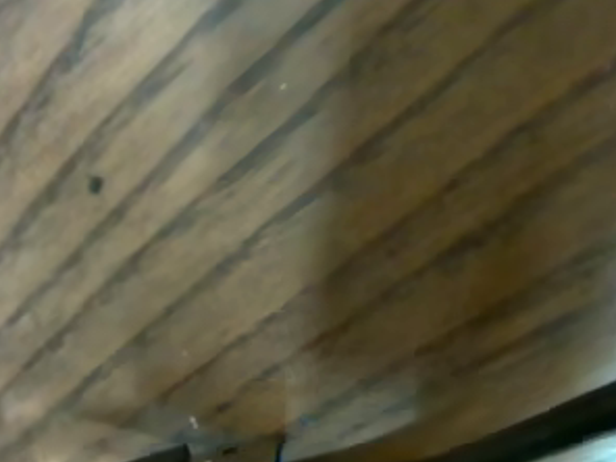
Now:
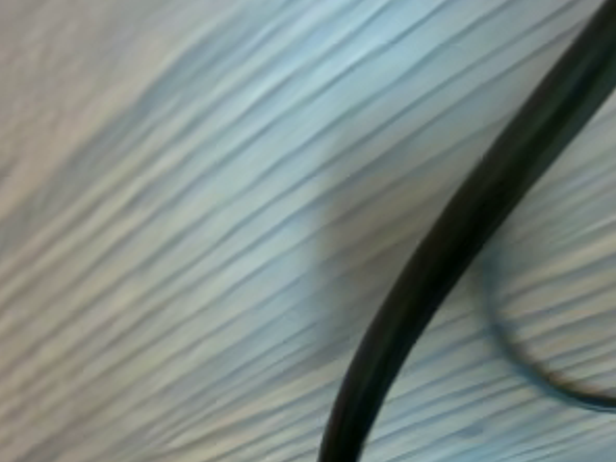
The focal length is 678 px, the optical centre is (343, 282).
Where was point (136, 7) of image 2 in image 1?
out of view
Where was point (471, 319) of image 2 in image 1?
out of view
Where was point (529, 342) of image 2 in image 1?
out of view
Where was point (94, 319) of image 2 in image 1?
out of view
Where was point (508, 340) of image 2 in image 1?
out of view
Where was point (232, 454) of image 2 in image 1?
out of view
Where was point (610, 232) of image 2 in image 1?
out of view
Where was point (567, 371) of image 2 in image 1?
out of view
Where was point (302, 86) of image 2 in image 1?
out of view
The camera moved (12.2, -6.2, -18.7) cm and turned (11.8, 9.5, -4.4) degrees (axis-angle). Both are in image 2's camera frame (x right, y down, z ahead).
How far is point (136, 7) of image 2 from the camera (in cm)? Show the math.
Match in image 1: out of view, so can't triangulate
Depth by eye ≈ 22.7 cm
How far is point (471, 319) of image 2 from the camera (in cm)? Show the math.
Match in image 1: out of view, so can't triangulate
Depth by eye ≈ 23.9 cm
